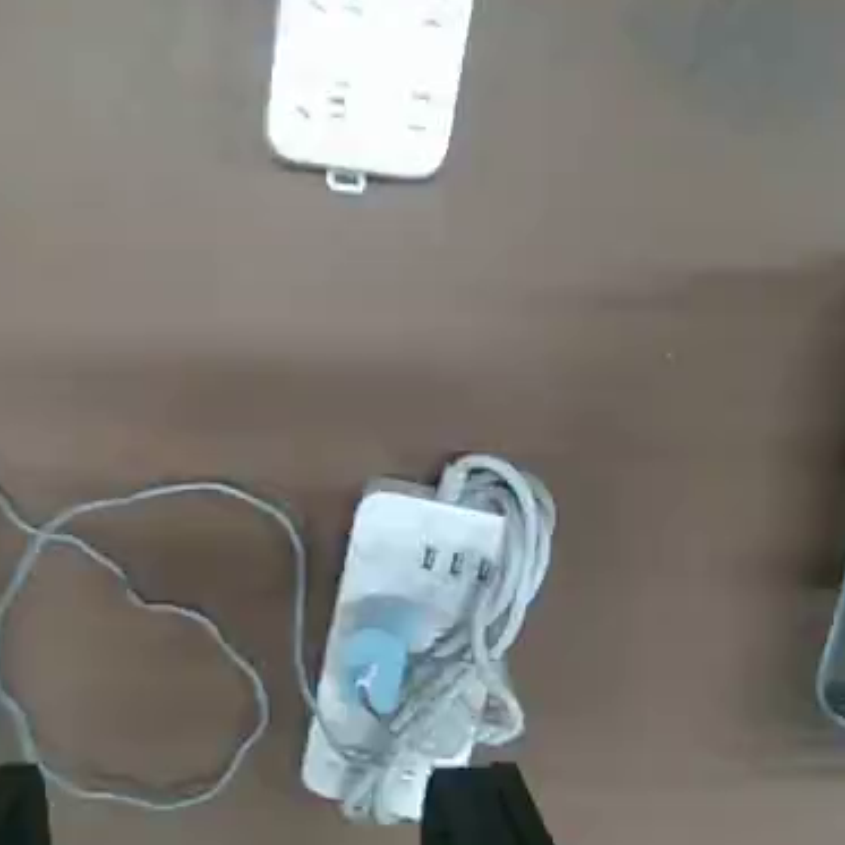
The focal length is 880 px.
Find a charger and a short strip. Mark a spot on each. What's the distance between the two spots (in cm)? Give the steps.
Charger: at (363, 664), depth ≈ 41.9 cm
Short strip: at (447, 572), depth ≈ 43.9 cm
Difference across the image ≈ 6.1 cm
Depth difference = 43.9 - 41.9 = 2.0 cm
Straight-line distance = sqrt(difference across the image^2 + depth difference^2) = sqrt(6.1^2 + 2.0^2) = 6.4 cm
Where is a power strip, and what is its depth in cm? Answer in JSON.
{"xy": [377, 55], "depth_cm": 37.0}
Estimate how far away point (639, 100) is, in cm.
40.8
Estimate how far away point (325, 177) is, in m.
0.41
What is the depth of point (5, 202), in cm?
39.9
